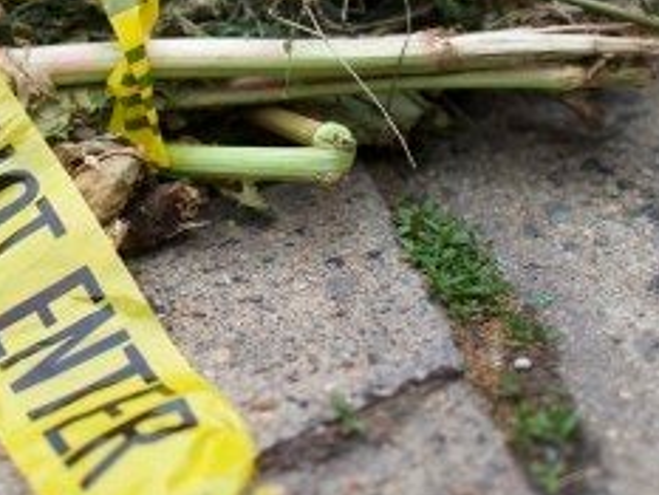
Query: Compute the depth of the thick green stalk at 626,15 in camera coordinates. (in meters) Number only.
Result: 0.600
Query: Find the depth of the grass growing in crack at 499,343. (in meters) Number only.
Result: 0.541
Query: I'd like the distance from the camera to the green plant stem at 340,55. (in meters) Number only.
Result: 0.608
